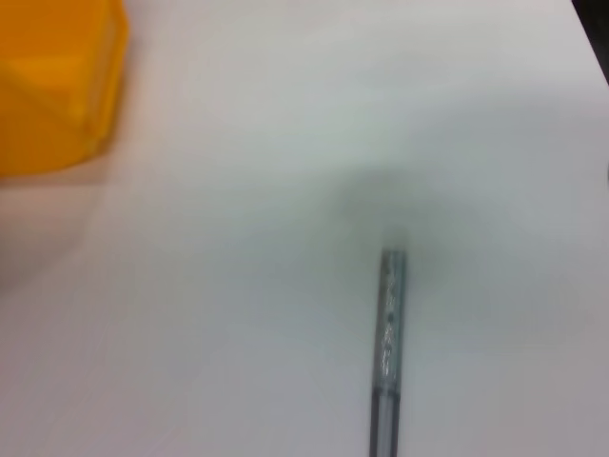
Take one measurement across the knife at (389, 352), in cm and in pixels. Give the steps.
Physical span ~ 1.4 cm
Endpoints: (374, 351), (402, 353)
Span in the image = sqrt((402 - 374)**2 + (353 - 351)**2) = 28 px
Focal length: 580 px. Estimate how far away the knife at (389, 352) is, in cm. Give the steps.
Distance from the camera = focal length * physical span / span in the image = 580 * 1.4 / 28 = 29.0 cm
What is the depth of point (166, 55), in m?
0.457
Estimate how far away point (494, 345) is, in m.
0.307
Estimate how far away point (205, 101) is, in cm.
42.6
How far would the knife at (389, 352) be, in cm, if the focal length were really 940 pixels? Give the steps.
Distance from the camera = focal length * physical span / span in the image = 940 * 1.4 / 28 = 47.0 cm
